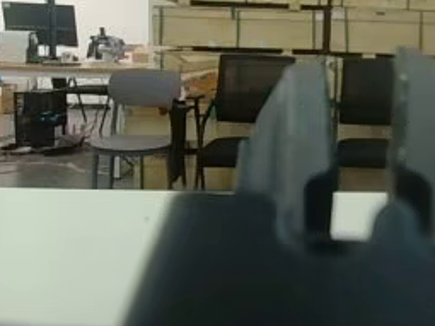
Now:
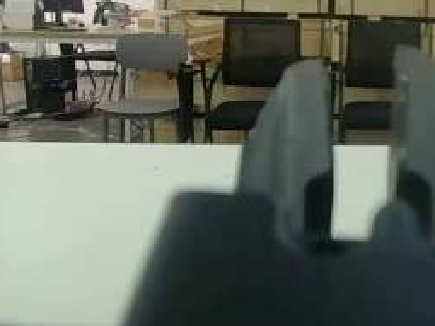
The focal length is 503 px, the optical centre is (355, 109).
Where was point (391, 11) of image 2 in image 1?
[385, 48]
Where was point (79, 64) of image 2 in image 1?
[70, 97]
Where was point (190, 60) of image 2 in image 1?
[183, 96]
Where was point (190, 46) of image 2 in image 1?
[183, 82]
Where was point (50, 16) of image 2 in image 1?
[43, 50]
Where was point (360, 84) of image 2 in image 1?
[355, 121]
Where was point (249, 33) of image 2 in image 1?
[244, 69]
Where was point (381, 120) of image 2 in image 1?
[375, 156]
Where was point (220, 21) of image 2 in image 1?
[215, 57]
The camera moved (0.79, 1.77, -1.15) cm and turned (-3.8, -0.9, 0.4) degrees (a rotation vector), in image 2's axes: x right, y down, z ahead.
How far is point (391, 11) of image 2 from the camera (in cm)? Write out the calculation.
Match in image 1: (385, 48)
Lens distortion: small
Without the rotation = (385, 48) rotated by (3.8, 0.9, -0.4) degrees = (393, 14)
Disparity in y = 14 - 11 = 3 px, too small to triangulate
Depth ~ 277.2 cm
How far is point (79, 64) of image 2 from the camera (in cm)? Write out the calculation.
Match in image 1: (70, 97)
Lens distortion: small
Without the rotation = (70, 97) rotated by (3.8, 0.9, -0.4) degrees = (79, 66)
Disparity in y = 66 - 64 = 2 px, too small to triangulate
Depth ~ 360.6 cm
